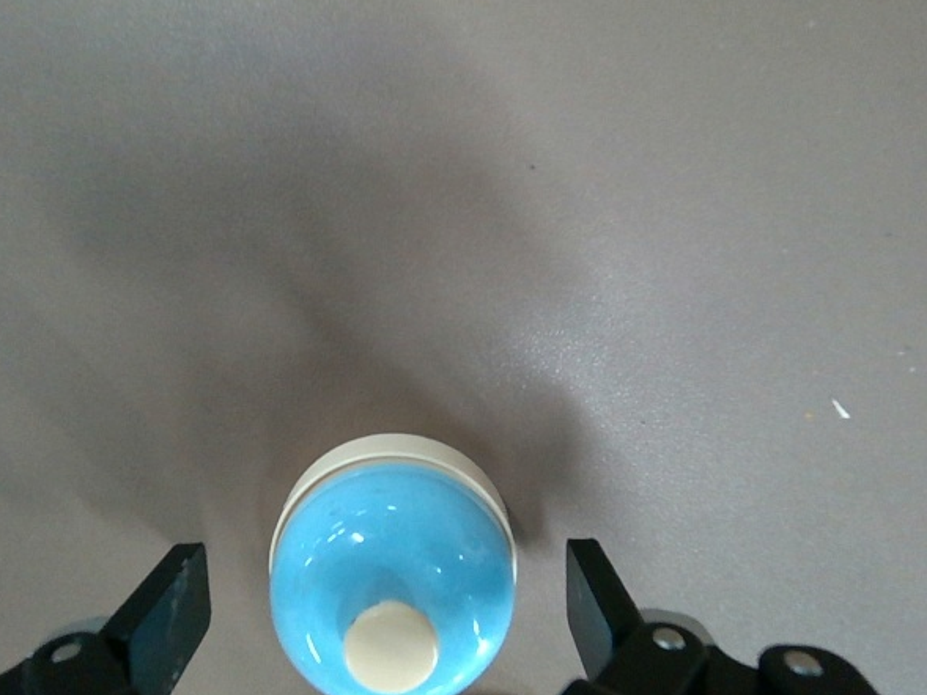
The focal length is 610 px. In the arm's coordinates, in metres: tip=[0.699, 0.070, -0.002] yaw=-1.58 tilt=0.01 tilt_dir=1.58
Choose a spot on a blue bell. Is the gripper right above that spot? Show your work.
Blue bell: at (392, 573)
Where the gripper would land: (387, 551)
Offset right in the picture ≈ 0.004 m
Offset up in the picture ≈ 0.016 m (measured in the arm's xy plane; from this camera angle, the point appears below the landing spot)
Picture right, in the arm's axes = (cos(yaw), sin(yaw)) = (cos(-1.58), sin(-1.58)) = (-0.009, -1.000)
Picture up, in the arm's axes = (-sin(yaw), cos(yaw)) = (1.000, -0.009)
Move = offset right × picture right + offset up × picture up = 0.004 × (-0.009, -1.000) + 0.016 × (1.000, -0.009) = (0.016, -0.004) m
New position = tip + move = (0.699, 0.070) + (0.016, -0.004) = (0.715, 0.066) m
Length of the move = √(0.016² + (-0.004)²) = 0.016 m
Lined up (within 0.02 m)? 0.016 < 0.02, so yes
